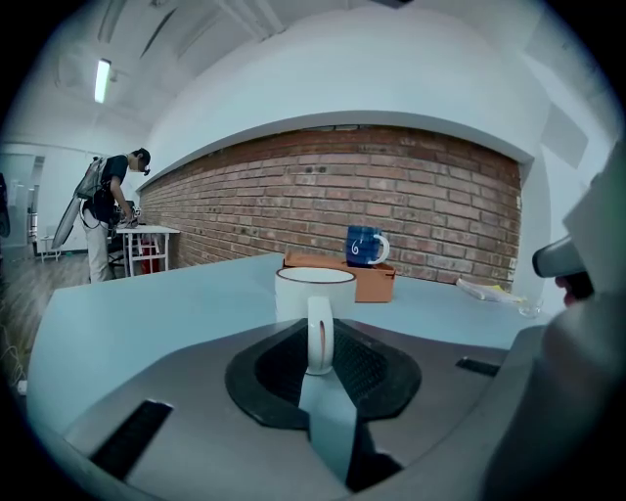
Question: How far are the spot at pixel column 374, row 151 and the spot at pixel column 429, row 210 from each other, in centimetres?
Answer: About 36.0 cm

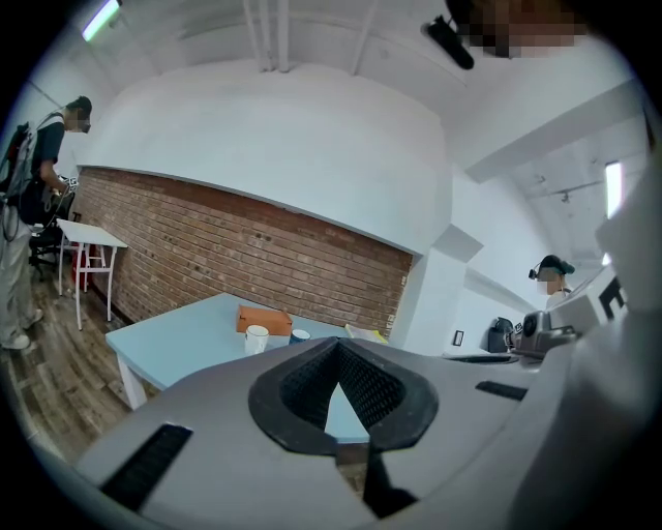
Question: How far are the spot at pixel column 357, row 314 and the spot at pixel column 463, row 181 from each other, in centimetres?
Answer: About 125.4 cm

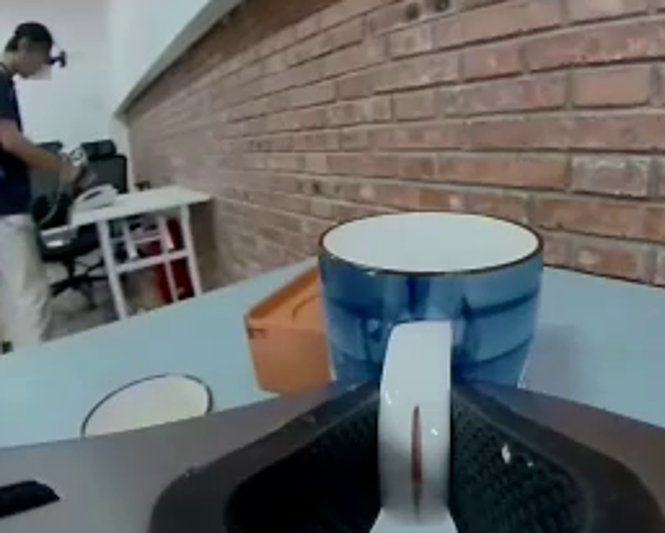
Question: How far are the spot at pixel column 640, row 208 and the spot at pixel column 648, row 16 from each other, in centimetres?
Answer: About 24.3 cm

